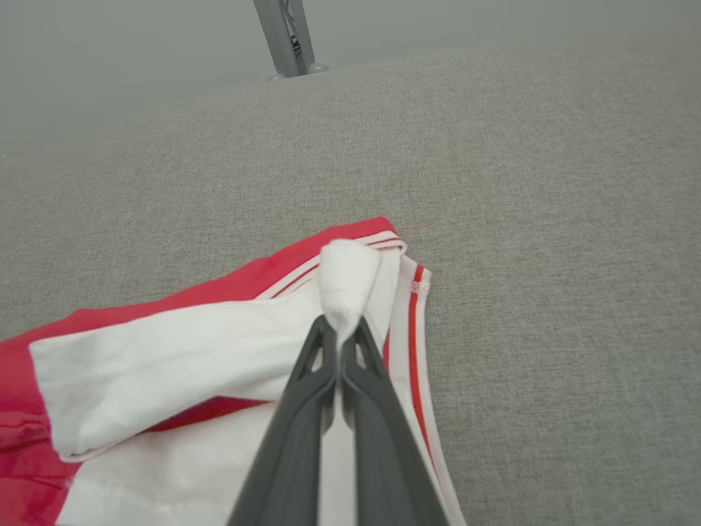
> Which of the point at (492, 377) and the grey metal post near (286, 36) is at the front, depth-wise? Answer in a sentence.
That would be the point at (492, 377).
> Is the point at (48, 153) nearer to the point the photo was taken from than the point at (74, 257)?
no
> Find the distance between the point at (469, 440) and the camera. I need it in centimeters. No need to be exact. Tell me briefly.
Approximately 14 cm.
